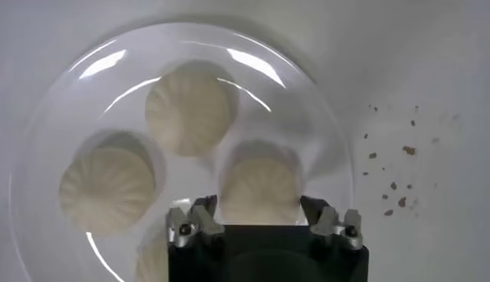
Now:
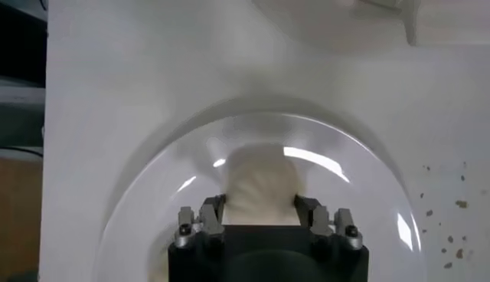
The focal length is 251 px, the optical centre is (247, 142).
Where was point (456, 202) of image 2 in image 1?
[403, 148]
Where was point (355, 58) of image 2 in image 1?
out of view
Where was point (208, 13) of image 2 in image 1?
out of view
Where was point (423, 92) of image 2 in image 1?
[376, 28]
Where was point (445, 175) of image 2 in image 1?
[394, 118]
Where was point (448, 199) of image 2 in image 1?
[395, 145]
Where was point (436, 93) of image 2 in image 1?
[391, 30]
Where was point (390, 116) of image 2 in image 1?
[338, 51]
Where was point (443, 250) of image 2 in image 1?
[384, 197]
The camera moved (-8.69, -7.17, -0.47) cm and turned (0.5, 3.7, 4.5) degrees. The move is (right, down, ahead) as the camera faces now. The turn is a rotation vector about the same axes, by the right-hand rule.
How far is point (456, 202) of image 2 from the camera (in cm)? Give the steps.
Same point in image 1: (403, 148)
Lens distortion: small
With the camera's turn undone = (403, 148) rotated by (-0.5, -3.7, -4.5) degrees = (381, 139)
Shift in x = 381 - 456 = -75 px
Pixels from centre = 381 - 247 = 134 px
Depth = (focal length * move right - pixels from centre * move ahead) / shift = (251 * (-8.69) - 134 * (-0.47)) / (-75) = (-2181.19 - (-62.98)) / (-75) = -2118.21 / (-75) = 28.2 cm
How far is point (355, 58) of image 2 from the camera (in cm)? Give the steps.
Same point in image 1: out of view, so can't triangulate
Depth: about 26.9 cm
